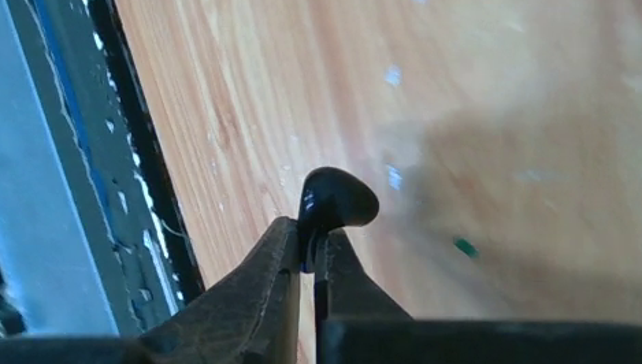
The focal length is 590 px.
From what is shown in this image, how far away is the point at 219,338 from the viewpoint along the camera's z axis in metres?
0.079

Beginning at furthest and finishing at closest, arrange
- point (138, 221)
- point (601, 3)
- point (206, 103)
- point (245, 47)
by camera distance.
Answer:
point (138, 221) > point (206, 103) > point (245, 47) > point (601, 3)

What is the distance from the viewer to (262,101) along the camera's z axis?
18.6cm

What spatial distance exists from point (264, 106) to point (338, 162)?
36mm

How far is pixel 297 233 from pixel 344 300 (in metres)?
0.051

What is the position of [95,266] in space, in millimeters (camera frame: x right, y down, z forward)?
(-150, 56, 395)

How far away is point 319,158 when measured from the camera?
0.172m

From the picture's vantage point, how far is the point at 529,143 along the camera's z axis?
0.117 meters

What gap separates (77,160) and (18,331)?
1.608 ft

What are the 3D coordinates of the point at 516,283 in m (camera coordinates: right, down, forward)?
(0.044, 0.023, 0.131)

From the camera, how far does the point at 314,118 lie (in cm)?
16.9

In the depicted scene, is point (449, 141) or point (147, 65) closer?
point (449, 141)

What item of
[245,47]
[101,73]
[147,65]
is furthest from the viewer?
[101,73]

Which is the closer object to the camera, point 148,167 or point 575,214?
point 575,214

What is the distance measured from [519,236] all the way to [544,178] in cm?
1.5

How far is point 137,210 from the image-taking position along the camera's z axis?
306 mm

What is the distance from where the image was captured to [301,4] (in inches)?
6.22

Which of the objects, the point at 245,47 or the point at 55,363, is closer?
the point at 55,363

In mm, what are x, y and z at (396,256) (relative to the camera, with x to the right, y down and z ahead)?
(21, 20, 160)

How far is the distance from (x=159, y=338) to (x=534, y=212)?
79 mm

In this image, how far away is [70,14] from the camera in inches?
11.67

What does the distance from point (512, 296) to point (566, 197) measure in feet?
0.098

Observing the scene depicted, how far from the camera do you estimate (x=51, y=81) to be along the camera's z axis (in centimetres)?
34.6
